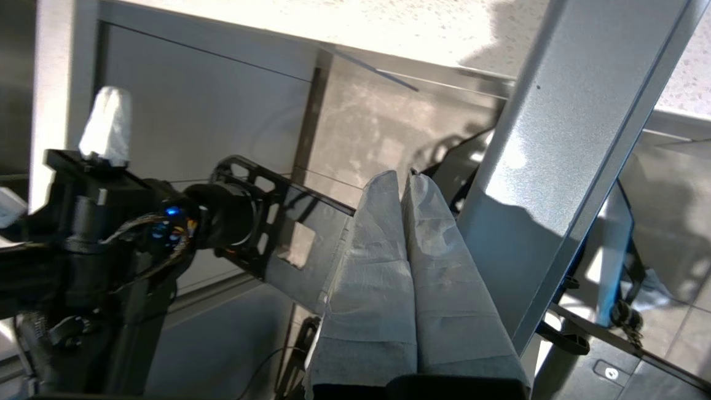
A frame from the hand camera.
1. Is it point 464,154 or point 36,291 that's closer to the camera? Tell me briefly.
Point 36,291 is closer to the camera.
2. Compared with point 461,57, is point 343,187 farther from the camera? (yes/no)
Yes.
3. Give the depth of point 340,184 relative to the camera. Roughly is fine. Tell me briefly.
The depth is 128 cm.
4. Point 406,126 from point 36,291, distance? Roughly is fine. Tell me briefly.
Roughly 95 cm.
5. What's the distance to point 416,112 from the camera position? Roughly is fine. Tell me briefly.
Its depth is about 112 cm.
